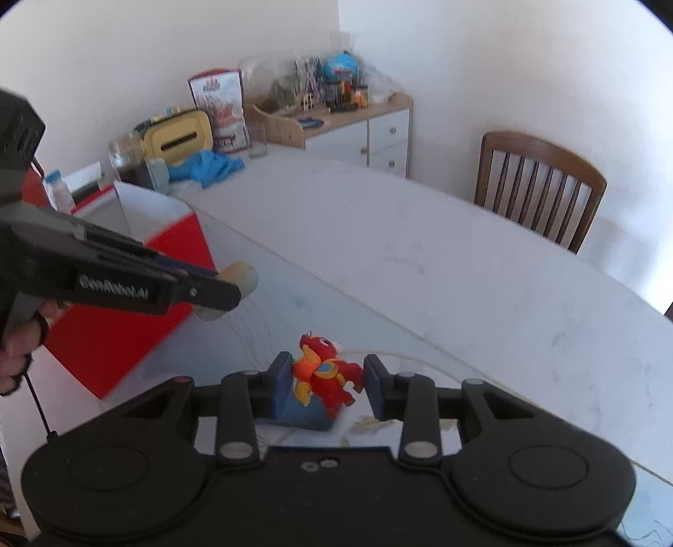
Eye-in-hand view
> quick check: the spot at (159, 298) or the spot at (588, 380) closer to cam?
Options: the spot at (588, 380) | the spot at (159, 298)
the spot at (159, 298)
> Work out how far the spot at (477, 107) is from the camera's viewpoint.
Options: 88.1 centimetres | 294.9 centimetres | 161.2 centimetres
88.1 centimetres
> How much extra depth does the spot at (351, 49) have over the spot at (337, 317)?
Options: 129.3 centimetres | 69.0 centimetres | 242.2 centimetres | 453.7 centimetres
69.0 centimetres
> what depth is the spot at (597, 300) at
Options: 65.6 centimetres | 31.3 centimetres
31.3 centimetres
